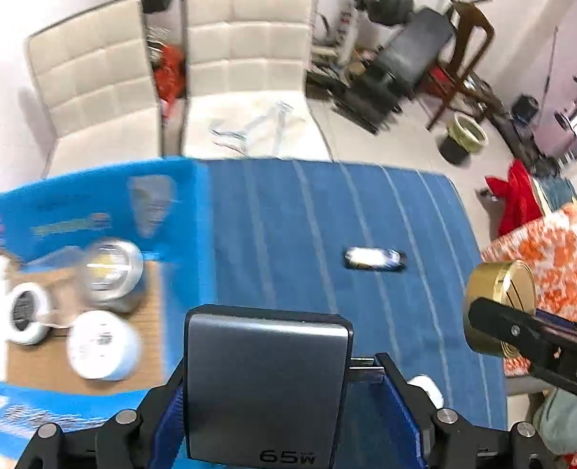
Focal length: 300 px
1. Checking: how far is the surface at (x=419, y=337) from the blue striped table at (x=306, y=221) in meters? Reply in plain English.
I'd say 0.200m.
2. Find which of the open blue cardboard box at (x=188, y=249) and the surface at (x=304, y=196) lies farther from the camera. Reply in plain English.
The surface at (x=304, y=196) is more distant.
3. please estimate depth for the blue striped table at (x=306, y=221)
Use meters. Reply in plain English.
Roughly 0.361m.
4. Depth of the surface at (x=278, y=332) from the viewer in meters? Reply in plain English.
Depth: 0.085m.
